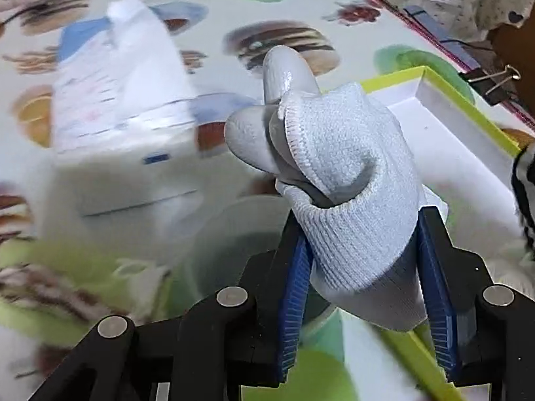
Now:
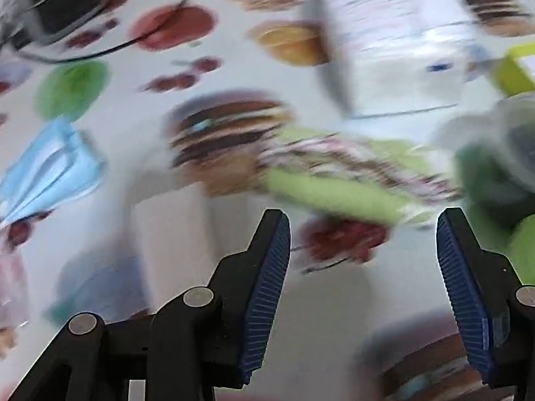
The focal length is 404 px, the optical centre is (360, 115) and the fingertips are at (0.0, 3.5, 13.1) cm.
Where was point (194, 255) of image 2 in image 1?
out of view
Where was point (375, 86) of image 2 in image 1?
[97, 183]
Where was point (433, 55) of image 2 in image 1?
[144, 146]
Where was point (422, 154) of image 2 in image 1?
[127, 277]
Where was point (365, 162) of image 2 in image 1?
[54, 298]
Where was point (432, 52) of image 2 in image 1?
[141, 144]
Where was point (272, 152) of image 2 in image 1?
out of view
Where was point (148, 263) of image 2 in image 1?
out of view
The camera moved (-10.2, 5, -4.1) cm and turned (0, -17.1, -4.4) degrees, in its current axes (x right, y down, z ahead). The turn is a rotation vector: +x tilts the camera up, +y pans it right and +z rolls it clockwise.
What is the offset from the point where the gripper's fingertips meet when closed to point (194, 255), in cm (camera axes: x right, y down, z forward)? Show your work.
In image 1: out of view, so can't triangulate
Depth by eye ≈ 18.4 cm
Right of the camera ≈ -8.5 cm
Down from the camera ≈ 7.1 cm
Offset = (right, down, depth) - fingertips = (-8.5, 7.1, 18.4) - (0.0, 3.5, 13.1) = (-8.5, 3.6, 5.3) cm
Between the fingers? no
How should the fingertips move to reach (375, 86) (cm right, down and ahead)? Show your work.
In image 1: (97, 183)
Lens distortion: too large to triangulate
Depth by eye ≈ 26.6 cm
Right of the camera = (x - centre x) * depth / focal length = (375 - 360) * 26.6 / 404 = 1.0 cm
Down from the camera = (y - centre y) * depth / focal length = (86 - 115) * 26.6 / 404 = -1.9 cm
Offset = (right, down, depth) - fingertips = (1.0, -1.9, 26.6) - (0.0, 3.5, 13.1) = (1.0, -5.4, 13.5) cm
Between the fingers? no
